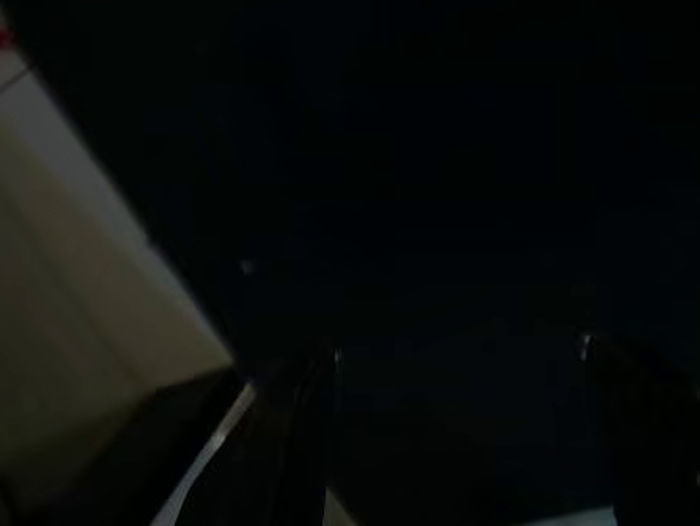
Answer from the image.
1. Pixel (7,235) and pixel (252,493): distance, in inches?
37.0 inches
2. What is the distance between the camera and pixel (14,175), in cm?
84.6 centimetres
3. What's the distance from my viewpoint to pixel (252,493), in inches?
2.9 inches
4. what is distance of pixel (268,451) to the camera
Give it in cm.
8.0 centimetres
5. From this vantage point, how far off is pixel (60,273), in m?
0.894 metres
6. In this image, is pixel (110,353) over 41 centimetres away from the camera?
yes
